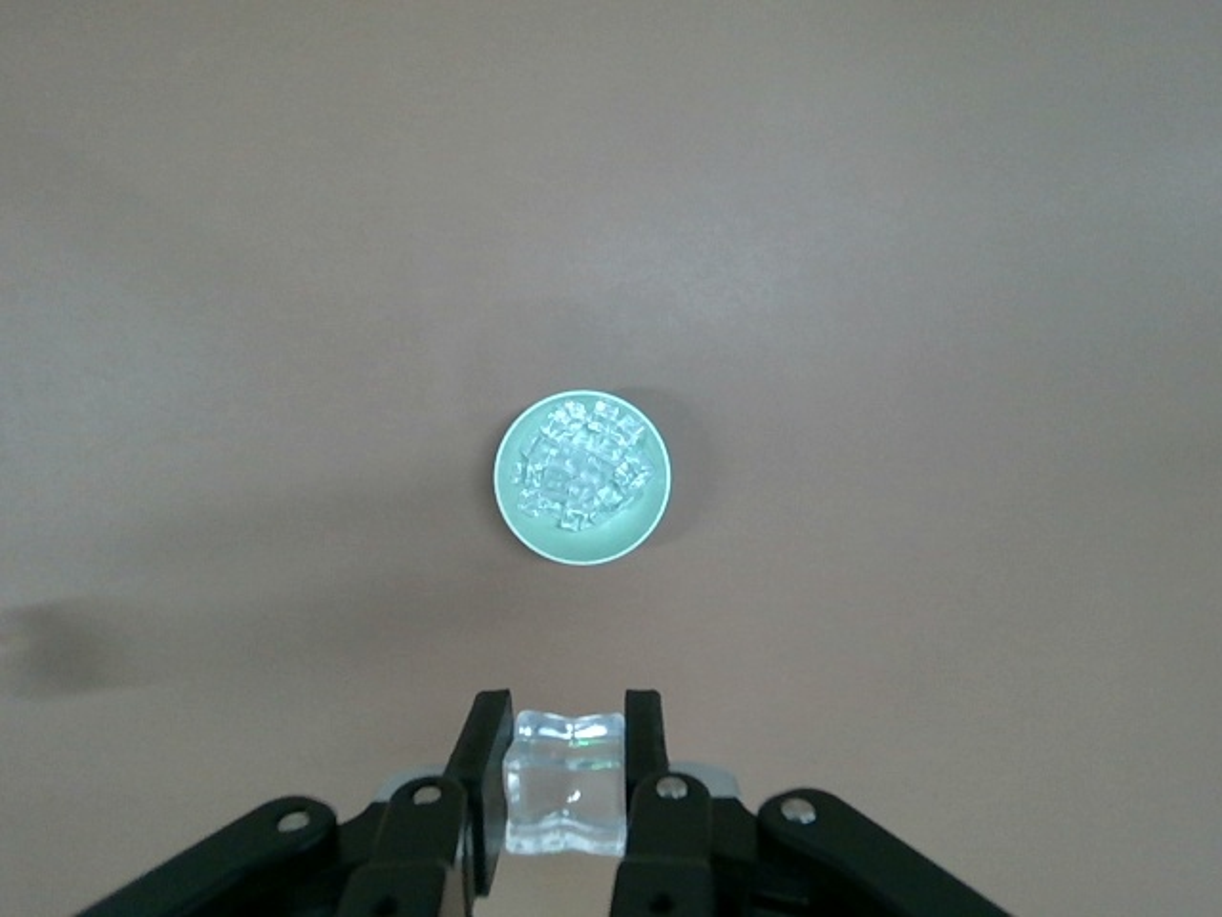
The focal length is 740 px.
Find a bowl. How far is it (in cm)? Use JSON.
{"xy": [583, 480], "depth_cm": 58.7}
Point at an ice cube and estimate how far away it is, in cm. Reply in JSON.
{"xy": [564, 780], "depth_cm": 14.6}
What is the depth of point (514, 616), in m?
0.631
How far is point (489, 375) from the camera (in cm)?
60.4
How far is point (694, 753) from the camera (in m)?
0.653
